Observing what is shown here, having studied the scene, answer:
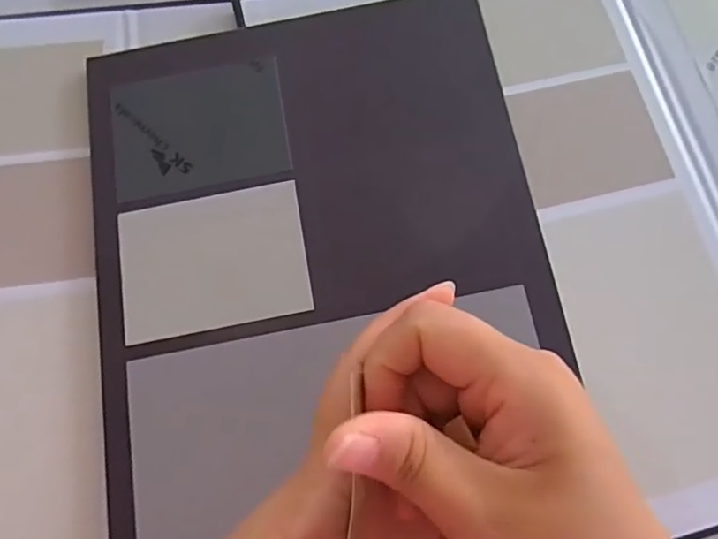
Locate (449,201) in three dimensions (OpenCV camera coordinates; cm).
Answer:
(5.5, -4.2, 34.2)

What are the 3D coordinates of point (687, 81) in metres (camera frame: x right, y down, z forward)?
(0.224, -0.128, 0.372)

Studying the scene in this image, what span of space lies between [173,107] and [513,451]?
297mm

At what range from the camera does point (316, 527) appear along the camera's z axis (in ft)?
0.612

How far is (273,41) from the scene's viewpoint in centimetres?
36.8

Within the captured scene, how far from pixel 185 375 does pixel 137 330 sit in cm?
3.9

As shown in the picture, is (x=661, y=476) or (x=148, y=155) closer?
(x=661, y=476)

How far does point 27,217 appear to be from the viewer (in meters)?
0.364

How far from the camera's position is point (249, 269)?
340mm

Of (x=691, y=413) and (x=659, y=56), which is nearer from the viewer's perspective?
(x=691, y=413)

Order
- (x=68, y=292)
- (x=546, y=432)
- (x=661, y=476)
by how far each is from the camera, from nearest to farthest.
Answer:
(x=546, y=432), (x=661, y=476), (x=68, y=292)

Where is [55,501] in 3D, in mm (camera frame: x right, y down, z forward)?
(-166, 125, 332)

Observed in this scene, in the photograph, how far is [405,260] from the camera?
1.110ft

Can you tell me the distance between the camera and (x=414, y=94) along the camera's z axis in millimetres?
355

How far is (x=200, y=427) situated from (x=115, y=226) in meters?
0.130

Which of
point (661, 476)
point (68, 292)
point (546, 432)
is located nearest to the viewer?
point (546, 432)

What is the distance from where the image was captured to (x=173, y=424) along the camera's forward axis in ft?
1.077

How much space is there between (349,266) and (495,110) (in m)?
0.132

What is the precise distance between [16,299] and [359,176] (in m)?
0.215

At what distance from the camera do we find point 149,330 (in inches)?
13.31

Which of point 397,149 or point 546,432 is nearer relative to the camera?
point 546,432

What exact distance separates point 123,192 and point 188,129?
5.5 centimetres

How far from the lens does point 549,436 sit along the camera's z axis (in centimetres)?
16.9
